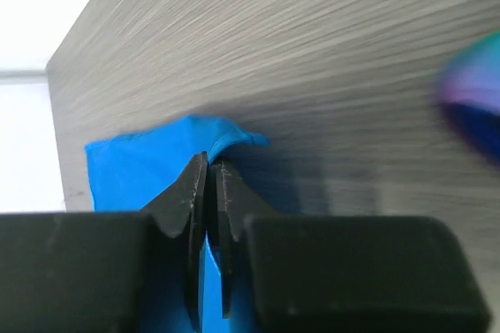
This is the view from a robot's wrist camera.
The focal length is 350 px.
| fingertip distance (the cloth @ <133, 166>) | 19.8 cm. |
